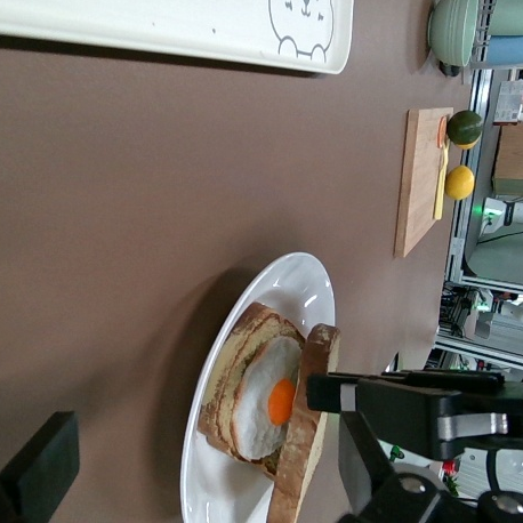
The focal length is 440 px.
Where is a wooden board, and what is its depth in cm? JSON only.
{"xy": [423, 157], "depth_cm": 73.9}
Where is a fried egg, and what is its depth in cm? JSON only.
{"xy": [265, 392], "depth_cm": 31.2}
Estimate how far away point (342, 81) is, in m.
0.424
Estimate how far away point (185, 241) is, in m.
0.259
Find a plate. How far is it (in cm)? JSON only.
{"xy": [225, 489], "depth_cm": 32.8}
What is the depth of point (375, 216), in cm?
60.3
